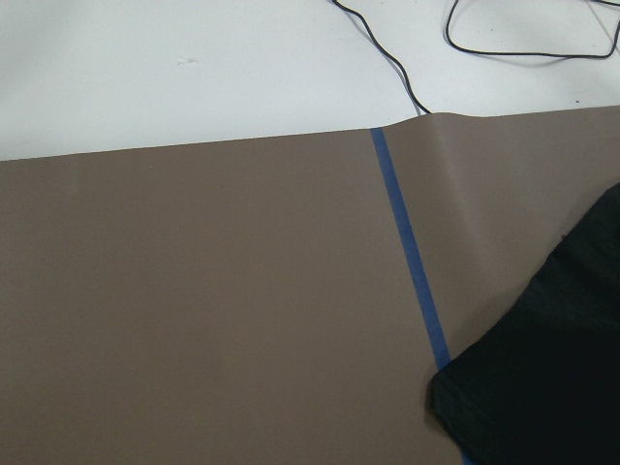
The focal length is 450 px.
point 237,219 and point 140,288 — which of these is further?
point 237,219

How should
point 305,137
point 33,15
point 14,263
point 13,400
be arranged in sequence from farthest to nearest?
point 33,15, point 305,137, point 14,263, point 13,400

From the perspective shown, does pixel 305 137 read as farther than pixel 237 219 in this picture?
Yes

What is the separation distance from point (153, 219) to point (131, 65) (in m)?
0.277

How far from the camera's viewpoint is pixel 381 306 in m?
0.305

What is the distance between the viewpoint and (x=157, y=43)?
20.73 inches

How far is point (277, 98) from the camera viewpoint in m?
0.506

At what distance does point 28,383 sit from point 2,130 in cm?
30.8

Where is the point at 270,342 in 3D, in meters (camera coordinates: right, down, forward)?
(-0.025, 0.069, 0.289)

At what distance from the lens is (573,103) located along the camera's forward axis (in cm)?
54.5

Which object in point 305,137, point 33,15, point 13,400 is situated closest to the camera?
point 13,400

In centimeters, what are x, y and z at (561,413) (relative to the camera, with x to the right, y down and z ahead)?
(15.7, 11.2, 28.1)

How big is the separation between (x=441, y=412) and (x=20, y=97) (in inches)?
19.92

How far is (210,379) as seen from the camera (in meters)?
0.277

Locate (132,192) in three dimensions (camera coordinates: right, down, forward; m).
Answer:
(-0.130, -0.031, 0.328)

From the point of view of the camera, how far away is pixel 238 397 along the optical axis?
0.273 metres

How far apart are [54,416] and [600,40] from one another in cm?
73.4

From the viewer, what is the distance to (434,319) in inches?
11.98

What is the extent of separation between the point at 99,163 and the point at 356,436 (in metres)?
0.263

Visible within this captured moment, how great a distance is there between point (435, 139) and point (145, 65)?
0.341 meters

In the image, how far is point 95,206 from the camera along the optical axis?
32.1 cm

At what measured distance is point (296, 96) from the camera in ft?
1.670

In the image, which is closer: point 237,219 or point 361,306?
point 361,306
